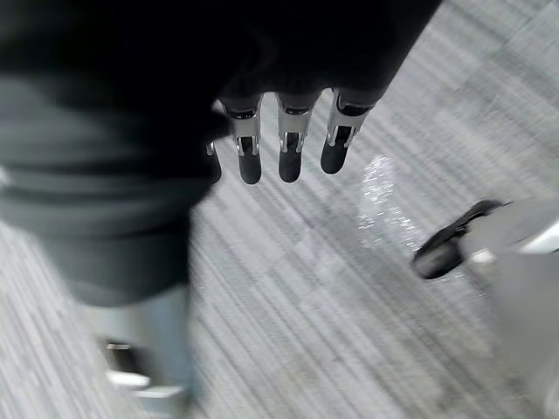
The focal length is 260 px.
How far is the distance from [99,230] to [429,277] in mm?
599

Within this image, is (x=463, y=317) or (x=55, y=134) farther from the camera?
(x=463, y=317)

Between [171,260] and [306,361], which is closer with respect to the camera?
[171,260]

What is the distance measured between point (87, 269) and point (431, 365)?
640 millimetres

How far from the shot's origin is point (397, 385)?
546 millimetres

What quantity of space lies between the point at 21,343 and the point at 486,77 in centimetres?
187.6

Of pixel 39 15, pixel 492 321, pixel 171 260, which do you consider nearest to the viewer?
pixel 39 15

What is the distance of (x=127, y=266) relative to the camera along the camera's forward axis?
116mm

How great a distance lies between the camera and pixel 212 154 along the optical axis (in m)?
0.07

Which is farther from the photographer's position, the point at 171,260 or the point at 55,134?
the point at 171,260

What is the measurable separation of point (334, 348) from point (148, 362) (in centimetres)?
49.2

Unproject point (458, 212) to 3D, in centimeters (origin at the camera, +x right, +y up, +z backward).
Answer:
(39.3, 1.6, -55.1)

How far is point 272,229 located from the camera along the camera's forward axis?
64.3 centimetres

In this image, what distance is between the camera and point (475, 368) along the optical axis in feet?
1.66

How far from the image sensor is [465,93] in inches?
21.86

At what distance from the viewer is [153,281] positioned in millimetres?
128

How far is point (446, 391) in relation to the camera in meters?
0.52

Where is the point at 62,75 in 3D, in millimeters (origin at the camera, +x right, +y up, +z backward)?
(-33, 23, -41)

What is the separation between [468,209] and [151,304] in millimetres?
630

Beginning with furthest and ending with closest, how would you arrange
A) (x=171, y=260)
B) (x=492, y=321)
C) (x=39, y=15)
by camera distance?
(x=492, y=321)
(x=171, y=260)
(x=39, y=15)

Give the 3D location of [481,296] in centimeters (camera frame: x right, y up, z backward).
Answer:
(41.2, -15.0, -51.3)

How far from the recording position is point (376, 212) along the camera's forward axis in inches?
23.31

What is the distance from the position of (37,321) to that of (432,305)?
1.40m
